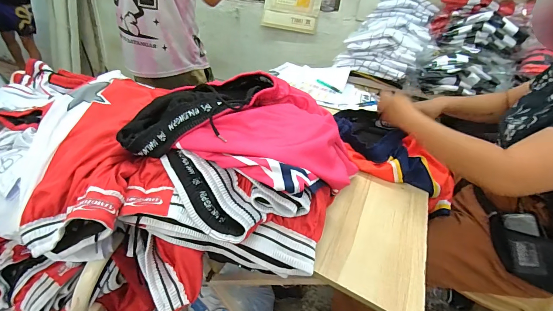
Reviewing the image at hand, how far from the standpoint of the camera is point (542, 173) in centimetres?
55.9

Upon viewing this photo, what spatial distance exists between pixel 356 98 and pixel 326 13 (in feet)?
2.735

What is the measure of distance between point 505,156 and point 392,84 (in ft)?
2.284

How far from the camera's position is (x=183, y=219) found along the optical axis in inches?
16.95

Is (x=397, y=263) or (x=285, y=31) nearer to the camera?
(x=397, y=263)

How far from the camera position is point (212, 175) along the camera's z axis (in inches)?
17.41

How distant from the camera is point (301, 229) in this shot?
467 mm

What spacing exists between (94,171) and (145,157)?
0.082 metres

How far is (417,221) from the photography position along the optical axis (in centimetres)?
67.2

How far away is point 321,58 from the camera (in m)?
1.838

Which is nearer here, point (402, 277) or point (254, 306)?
point (402, 277)

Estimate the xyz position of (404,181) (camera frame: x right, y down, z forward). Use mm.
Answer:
(310, 65, 756)

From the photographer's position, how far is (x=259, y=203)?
1.468 feet

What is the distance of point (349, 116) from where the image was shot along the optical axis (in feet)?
3.154

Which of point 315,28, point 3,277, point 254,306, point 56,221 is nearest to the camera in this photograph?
point 56,221

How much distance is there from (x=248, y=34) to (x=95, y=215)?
1.806m

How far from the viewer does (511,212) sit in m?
0.723

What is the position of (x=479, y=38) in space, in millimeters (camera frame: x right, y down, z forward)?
(781, -457, 1225)

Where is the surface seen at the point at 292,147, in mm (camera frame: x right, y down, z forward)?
(22, -12, 454)

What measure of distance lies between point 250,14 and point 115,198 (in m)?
1.798

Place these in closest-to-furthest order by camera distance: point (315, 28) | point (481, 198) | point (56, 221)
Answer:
1. point (56, 221)
2. point (481, 198)
3. point (315, 28)

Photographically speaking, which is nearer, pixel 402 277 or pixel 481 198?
pixel 402 277

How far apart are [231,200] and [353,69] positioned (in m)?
0.969
